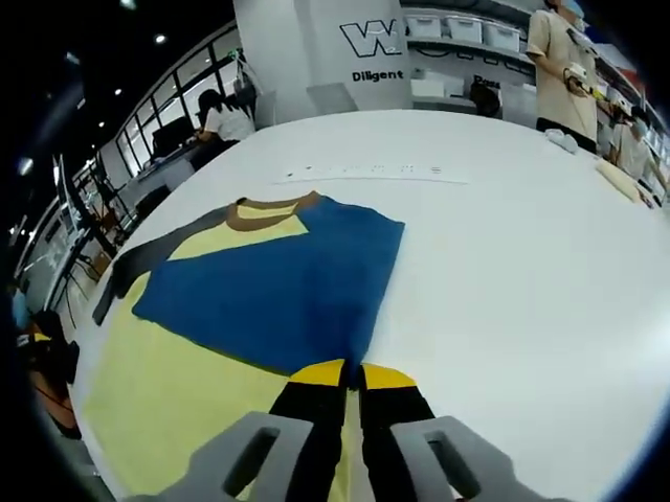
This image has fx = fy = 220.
Of point [269, 358] and the blue sleeve at [283, 288], the shallower in depth is point [269, 358].
Measured from the camera, point [340, 142] is four hundred thirty-seven millimetres away.
The camera's distance to point [267, 124] comes out to one thousand five hundred seventy-seven millimetres.
Point [409, 331] and the blue sleeve at [283, 288] sit about one hundred one millimetres from each other.
The range from the camera to point [409, 331] is one hundred forty-one millimetres.
